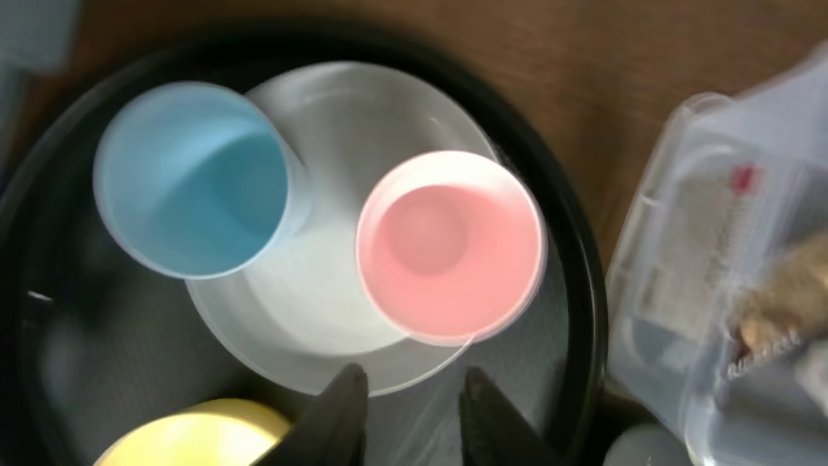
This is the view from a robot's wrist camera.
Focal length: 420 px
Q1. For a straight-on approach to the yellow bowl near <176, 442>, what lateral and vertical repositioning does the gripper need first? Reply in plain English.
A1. Approximately 13.1 cm to the left and 13.2 cm down.

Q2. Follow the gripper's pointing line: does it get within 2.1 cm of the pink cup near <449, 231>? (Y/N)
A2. N

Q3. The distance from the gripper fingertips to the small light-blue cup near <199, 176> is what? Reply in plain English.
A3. 18.0 cm.

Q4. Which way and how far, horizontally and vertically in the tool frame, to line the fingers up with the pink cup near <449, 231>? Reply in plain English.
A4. The alignment correction needed for the pink cup near <449, 231> in the end effector's frame is 2.2 cm to the right and 3.3 cm down.

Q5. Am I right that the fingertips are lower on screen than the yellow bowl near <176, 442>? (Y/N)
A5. N.

